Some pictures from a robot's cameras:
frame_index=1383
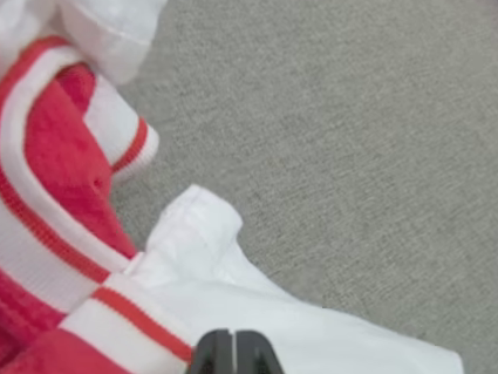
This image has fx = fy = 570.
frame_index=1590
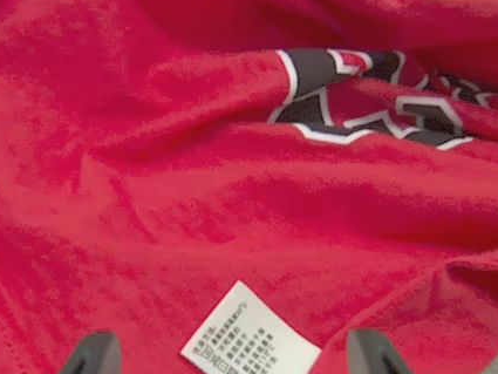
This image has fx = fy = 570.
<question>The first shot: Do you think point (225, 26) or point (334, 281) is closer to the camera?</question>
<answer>point (334, 281)</answer>
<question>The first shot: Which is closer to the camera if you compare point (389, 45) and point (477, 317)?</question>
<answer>point (477, 317)</answer>
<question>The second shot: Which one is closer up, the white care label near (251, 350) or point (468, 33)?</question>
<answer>the white care label near (251, 350)</answer>
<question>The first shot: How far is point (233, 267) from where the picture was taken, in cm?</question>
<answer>approximately 14.9 centimeters</answer>
